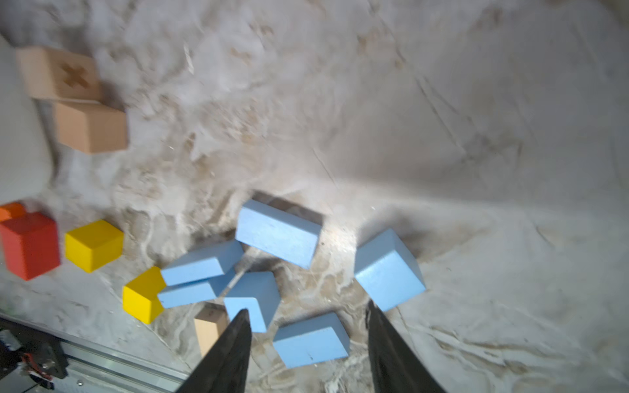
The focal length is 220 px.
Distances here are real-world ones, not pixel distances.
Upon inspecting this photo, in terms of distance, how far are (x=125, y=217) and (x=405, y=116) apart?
25.7 cm

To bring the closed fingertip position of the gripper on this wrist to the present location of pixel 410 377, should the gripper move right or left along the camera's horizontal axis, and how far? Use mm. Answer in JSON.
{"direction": "right", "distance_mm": 27}

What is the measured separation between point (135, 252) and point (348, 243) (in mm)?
215

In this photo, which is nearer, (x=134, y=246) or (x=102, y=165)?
(x=102, y=165)

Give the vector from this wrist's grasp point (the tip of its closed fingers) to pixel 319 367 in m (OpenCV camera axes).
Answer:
(0.009, 0.098, 0.109)

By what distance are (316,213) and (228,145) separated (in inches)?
3.18

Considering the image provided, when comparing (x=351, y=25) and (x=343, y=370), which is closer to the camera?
(x=351, y=25)

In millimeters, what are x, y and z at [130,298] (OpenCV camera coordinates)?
(-161, 87, 198)

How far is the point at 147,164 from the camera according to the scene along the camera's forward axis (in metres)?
0.189

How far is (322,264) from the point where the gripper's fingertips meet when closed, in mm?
78

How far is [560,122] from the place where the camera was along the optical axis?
0.114 metres

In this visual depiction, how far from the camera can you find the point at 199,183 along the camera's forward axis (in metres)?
0.181

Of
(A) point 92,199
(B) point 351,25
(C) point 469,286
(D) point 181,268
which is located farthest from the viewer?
(A) point 92,199

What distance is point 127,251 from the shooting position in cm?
22.7

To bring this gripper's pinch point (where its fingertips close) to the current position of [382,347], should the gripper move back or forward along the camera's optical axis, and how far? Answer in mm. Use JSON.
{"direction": "back", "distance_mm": 18}

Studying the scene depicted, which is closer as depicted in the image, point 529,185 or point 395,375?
point 395,375

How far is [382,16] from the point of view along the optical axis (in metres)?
0.120

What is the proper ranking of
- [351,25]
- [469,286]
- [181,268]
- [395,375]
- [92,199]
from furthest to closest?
[92,199]
[181,268]
[469,286]
[351,25]
[395,375]

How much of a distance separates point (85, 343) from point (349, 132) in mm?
437

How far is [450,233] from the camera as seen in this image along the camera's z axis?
0.143m

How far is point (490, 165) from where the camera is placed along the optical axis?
12.7cm

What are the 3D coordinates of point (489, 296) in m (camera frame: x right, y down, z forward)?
(0.121, 0.064, 0.148)

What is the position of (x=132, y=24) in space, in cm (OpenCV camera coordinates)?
(-12.6, -11.4, 15.7)

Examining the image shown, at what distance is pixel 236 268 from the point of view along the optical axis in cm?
19.6

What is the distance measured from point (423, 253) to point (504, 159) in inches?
2.76

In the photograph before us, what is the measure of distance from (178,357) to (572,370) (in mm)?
354

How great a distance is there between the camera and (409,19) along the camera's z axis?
0.118 meters
